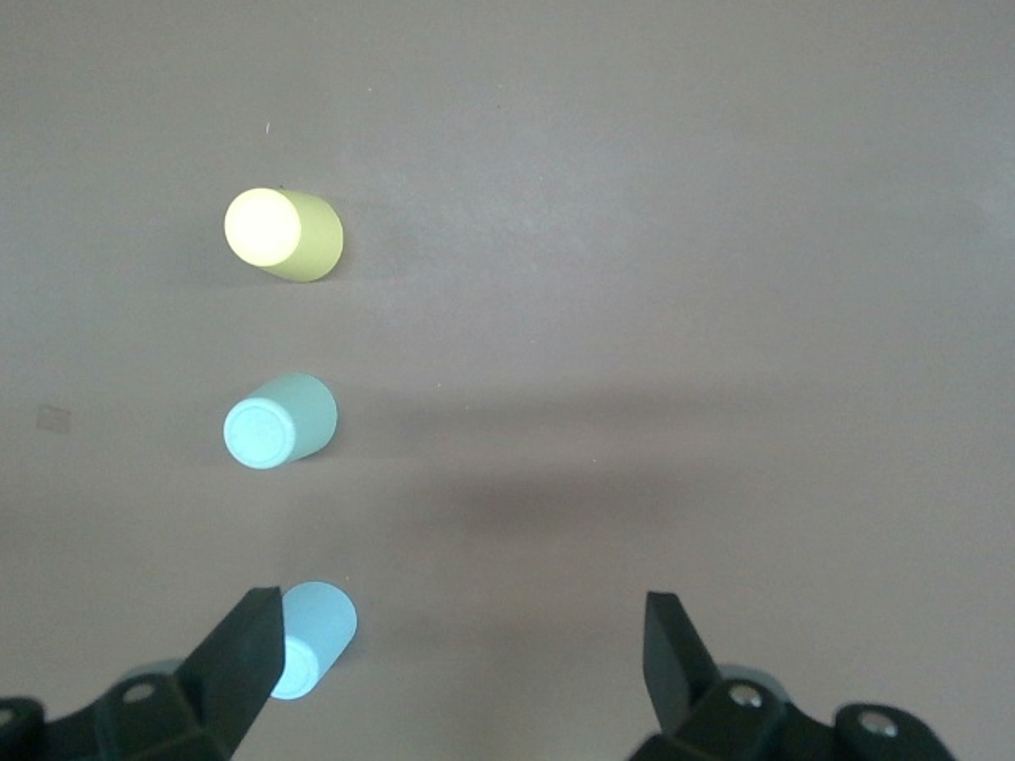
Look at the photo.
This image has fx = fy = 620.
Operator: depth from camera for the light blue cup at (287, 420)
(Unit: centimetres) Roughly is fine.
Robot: 47 cm
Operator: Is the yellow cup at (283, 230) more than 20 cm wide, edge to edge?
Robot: Nope
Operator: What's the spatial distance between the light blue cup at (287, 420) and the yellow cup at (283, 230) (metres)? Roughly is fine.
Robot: 0.14 m
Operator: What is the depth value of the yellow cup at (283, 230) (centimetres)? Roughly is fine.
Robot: 45 cm
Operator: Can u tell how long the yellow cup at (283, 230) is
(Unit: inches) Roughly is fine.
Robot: 4 in
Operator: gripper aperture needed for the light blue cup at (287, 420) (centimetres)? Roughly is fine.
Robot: 7 cm
